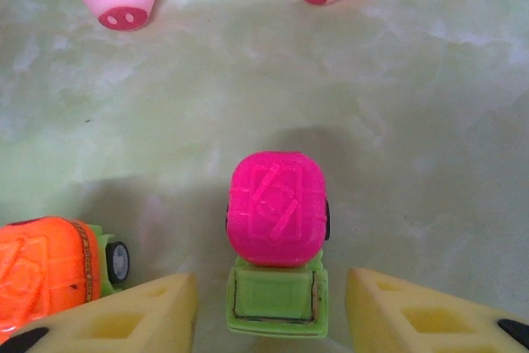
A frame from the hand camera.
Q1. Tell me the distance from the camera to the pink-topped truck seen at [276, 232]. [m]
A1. About 0.082 m

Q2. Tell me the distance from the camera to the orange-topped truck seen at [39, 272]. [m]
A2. About 0.082 m

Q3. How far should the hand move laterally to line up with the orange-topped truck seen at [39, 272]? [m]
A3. Left by 0.056 m

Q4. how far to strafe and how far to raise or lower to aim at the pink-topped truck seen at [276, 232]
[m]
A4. Right by 0.001 m, up by 0.020 m

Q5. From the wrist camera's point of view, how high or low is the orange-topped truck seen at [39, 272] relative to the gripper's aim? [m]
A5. Up by 0.011 m

